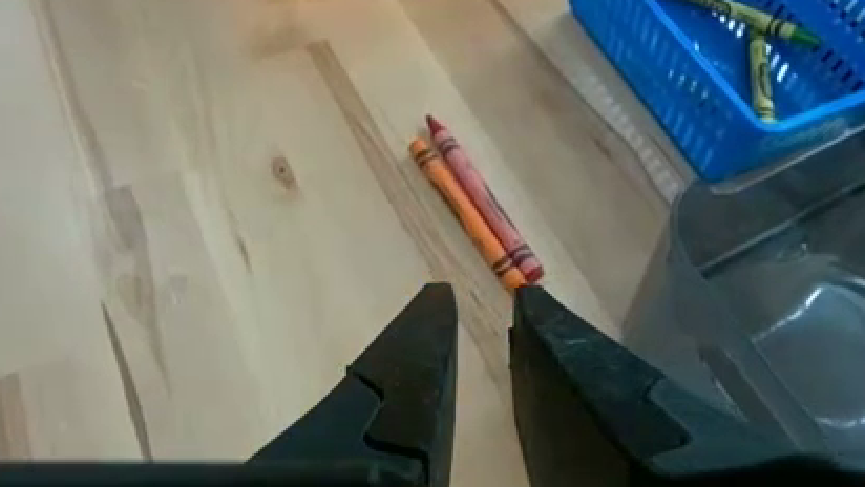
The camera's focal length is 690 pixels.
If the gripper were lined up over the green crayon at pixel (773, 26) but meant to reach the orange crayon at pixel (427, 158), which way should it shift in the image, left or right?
left
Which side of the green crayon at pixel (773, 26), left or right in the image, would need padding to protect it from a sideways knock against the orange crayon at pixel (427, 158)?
left
